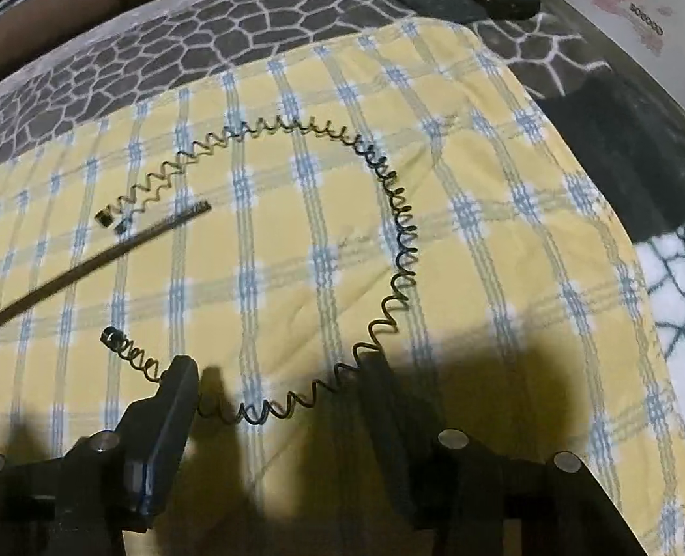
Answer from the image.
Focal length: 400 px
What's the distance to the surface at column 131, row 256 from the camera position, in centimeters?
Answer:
15.7 cm
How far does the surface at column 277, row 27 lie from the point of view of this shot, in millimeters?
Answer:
234 mm
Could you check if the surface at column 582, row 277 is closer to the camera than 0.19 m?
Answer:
Yes
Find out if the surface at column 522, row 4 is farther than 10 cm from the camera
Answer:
Yes
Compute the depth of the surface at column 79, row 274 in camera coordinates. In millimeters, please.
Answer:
156 mm
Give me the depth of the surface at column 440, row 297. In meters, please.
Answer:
0.133 m
